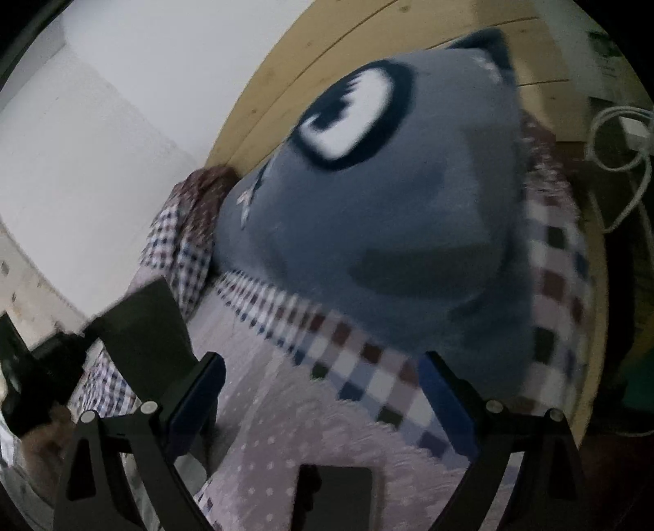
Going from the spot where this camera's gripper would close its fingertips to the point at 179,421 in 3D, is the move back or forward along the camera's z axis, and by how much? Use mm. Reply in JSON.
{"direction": "back", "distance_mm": 66}

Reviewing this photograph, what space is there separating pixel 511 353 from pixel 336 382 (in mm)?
165

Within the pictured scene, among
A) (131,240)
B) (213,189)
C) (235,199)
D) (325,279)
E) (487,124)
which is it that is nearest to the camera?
(487,124)

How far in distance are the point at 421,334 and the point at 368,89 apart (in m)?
0.200

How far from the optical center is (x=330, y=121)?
179 millimetres

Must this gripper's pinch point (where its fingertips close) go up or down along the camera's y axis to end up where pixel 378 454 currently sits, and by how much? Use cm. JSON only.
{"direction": "down", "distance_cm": 10.3}

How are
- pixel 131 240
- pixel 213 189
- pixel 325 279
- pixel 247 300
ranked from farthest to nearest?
pixel 131 240 > pixel 213 189 > pixel 247 300 > pixel 325 279

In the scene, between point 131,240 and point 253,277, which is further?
point 131,240

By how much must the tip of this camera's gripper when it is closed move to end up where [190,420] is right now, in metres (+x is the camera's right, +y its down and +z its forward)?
(-0.048, 0.012, -0.059)

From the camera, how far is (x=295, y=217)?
0.703 feet

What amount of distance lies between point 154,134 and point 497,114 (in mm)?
1575

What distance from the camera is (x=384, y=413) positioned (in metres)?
0.189

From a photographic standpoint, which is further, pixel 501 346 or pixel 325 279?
pixel 325 279

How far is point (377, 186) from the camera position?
0.489ft

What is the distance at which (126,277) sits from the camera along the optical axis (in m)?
1.028

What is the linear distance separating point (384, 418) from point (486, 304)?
123mm

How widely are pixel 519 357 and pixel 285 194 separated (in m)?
0.234

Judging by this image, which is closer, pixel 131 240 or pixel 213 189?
pixel 213 189

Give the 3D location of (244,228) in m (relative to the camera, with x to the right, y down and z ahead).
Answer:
(-0.156, -0.111, 0.479)

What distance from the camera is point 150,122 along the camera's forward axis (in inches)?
38.01

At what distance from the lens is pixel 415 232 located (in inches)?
5.69

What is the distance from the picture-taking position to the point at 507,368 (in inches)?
5.14

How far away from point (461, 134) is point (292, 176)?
145 millimetres

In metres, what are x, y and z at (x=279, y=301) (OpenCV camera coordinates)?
(-0.080, 0.032, 0.461)

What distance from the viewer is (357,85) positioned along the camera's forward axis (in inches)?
6.69

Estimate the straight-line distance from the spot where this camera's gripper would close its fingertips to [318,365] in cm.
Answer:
14.6

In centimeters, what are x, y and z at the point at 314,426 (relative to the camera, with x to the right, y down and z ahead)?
(-0.8, 14.1, 21.9)
